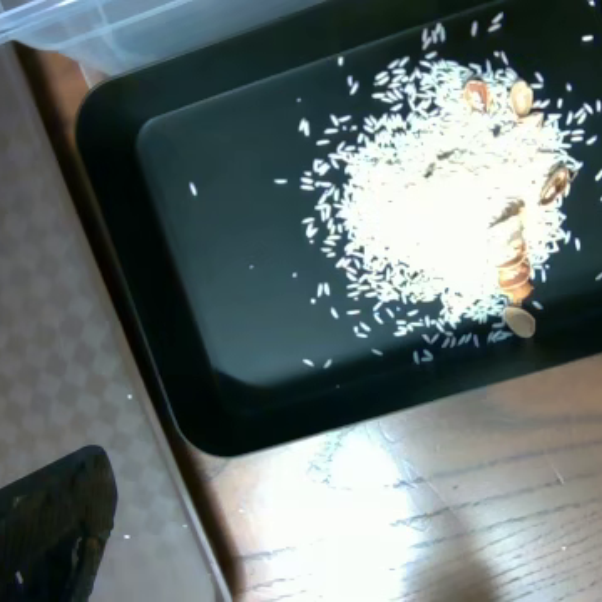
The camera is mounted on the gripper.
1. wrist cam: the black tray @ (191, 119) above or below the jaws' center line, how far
3.9 cm up
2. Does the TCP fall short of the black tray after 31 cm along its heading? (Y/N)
N
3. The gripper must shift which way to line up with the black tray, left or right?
left
